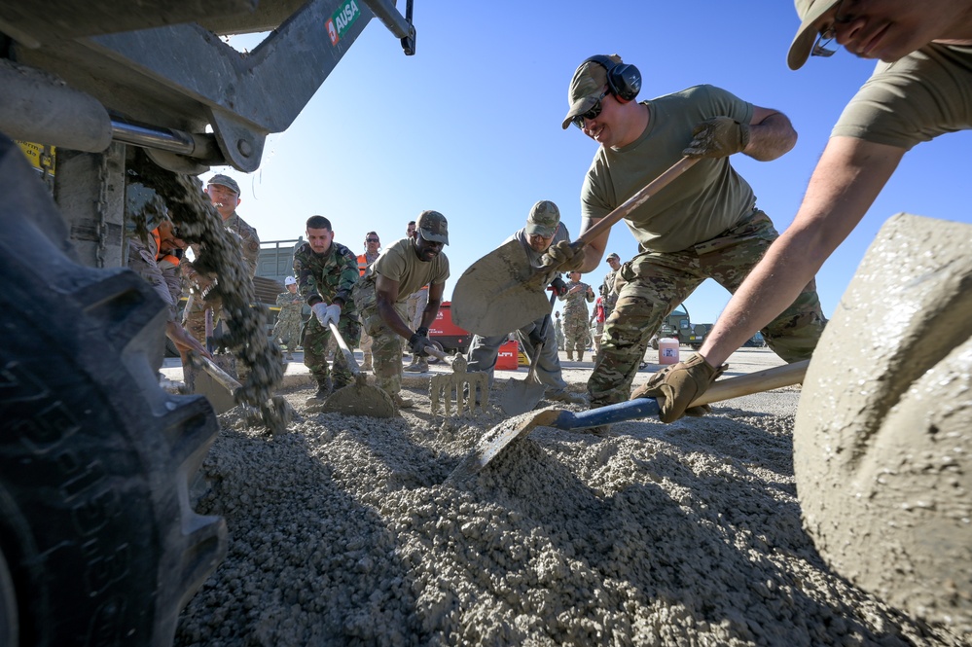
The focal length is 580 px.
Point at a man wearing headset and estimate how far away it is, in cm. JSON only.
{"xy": [674, 213], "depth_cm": 187.8}
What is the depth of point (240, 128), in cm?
112.1
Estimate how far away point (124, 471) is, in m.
0.636
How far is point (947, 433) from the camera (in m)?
0.615
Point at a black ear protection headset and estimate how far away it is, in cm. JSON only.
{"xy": [619, 78], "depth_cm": 175.6}
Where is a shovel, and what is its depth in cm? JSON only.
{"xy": [622, 413], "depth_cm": 118.2}
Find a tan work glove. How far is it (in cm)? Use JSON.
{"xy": [680, 387], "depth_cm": 113.8}
